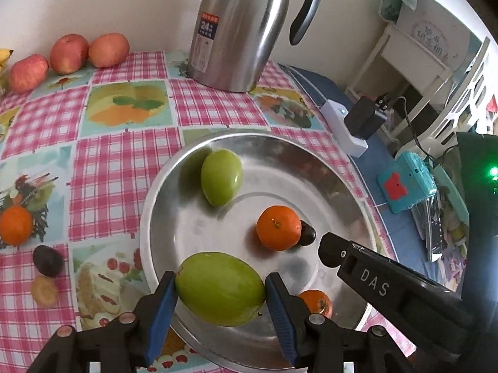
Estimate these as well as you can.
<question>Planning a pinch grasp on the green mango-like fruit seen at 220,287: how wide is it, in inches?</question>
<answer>1.8 in.</answer>
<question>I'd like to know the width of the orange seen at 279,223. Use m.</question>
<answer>0.039 m.</answer>
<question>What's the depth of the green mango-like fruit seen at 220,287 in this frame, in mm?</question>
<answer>99 mm.</answer>
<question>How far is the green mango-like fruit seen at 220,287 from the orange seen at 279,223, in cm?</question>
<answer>9.5 cm.</answer>
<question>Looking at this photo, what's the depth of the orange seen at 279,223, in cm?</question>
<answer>17.5 cm.</answer>
